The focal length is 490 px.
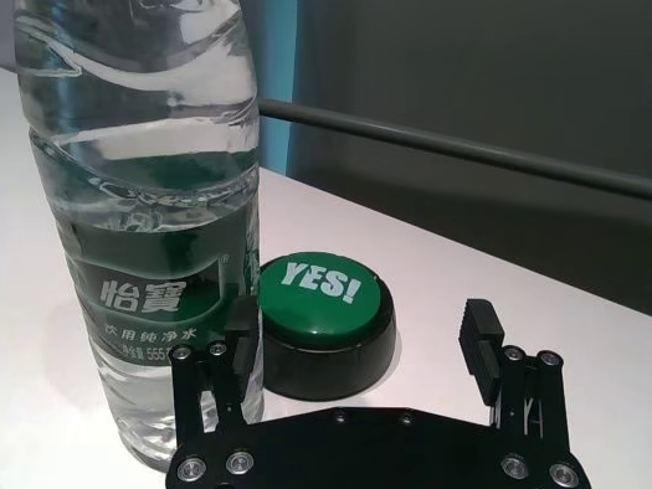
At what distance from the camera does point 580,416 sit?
235mm

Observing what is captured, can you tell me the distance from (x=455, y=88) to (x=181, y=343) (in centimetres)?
71.6

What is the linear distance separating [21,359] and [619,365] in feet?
1.026

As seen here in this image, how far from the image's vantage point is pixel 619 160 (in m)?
0.720

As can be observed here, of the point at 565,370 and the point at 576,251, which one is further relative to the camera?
the point at 576,251

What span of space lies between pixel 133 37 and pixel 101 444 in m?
0.171

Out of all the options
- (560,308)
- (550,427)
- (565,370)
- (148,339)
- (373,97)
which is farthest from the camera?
(373,97)

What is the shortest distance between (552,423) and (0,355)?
0.249 metres

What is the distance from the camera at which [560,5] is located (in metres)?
0.654

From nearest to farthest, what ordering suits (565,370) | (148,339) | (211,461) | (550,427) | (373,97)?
(211,461) → (550,427) → (148,339) → (565,370) → (373,97)

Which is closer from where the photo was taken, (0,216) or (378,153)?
(0,216)

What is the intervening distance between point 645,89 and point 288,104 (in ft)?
1.613

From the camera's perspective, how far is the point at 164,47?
11.2 centimetres

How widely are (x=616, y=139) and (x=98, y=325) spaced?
2.500 feet

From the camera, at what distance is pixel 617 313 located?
0.300 metres

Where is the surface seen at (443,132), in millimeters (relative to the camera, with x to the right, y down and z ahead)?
(196, -187, 815)

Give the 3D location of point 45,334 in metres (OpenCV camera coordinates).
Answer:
(-0.147, 0.047, 0.255)

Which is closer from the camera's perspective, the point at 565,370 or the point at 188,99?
the point at 188,99

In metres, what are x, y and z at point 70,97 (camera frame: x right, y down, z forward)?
(-0.062, -0.035, 0.118)

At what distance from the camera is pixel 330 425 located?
0.359 ft

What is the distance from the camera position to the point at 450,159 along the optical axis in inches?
32.66

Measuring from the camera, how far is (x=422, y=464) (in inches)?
3.96

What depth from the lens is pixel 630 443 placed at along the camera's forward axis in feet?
0.734
